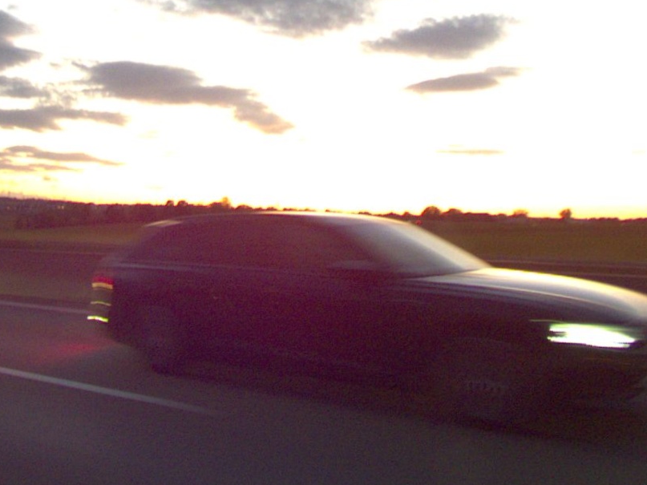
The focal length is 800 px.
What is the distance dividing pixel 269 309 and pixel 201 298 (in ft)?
2.36

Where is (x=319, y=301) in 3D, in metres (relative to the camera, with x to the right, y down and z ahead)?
(-0.05, 0.47, 6.73)

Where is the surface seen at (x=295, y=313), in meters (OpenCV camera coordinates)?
(-0.24, 0.56, 6.66)

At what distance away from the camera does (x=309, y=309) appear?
6.63 metres

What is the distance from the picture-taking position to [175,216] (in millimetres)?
8715

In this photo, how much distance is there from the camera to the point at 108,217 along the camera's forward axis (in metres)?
7.92

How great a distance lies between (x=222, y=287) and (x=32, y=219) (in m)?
2.74

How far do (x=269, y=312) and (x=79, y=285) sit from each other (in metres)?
2.17

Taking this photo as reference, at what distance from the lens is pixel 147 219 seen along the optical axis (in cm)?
814

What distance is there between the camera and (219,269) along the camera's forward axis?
23.0 feet

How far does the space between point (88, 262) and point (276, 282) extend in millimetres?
2135

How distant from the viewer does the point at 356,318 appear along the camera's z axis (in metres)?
7.04

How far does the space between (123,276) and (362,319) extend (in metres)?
2.23

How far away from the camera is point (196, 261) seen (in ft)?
24.2

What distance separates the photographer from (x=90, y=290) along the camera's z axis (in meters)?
7.62

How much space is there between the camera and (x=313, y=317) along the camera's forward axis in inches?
267

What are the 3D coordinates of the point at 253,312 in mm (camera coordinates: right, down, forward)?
(-582, 561, 6721)

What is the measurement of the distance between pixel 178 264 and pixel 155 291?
1.03 ft
